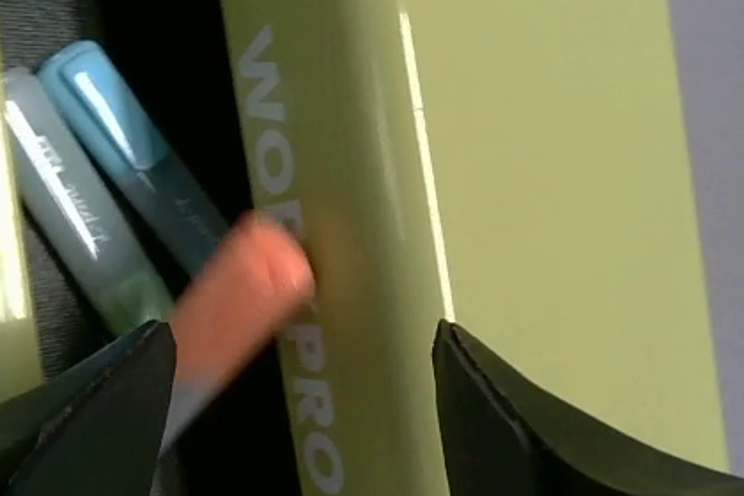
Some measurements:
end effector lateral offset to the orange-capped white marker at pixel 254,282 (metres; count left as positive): 0.014
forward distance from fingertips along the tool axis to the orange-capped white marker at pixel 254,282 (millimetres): 28
